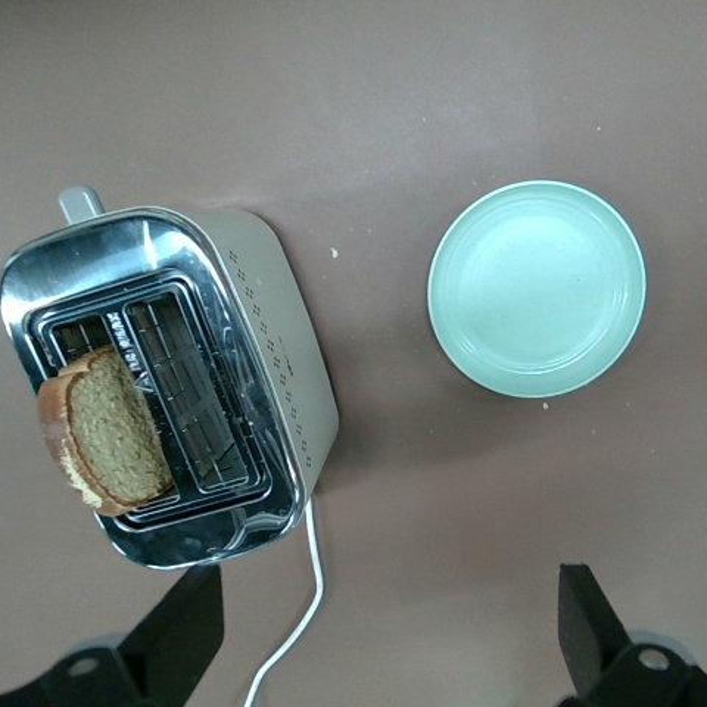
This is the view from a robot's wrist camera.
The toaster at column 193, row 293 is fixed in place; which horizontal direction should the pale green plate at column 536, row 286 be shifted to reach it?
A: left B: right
A
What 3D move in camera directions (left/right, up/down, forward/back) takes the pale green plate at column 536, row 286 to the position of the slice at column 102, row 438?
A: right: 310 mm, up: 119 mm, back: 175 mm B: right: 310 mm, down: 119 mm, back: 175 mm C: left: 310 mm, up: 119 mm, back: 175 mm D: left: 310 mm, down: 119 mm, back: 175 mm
D
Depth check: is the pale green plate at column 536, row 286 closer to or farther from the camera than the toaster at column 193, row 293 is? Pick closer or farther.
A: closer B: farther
B
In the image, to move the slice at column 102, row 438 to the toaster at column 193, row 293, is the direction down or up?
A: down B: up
B
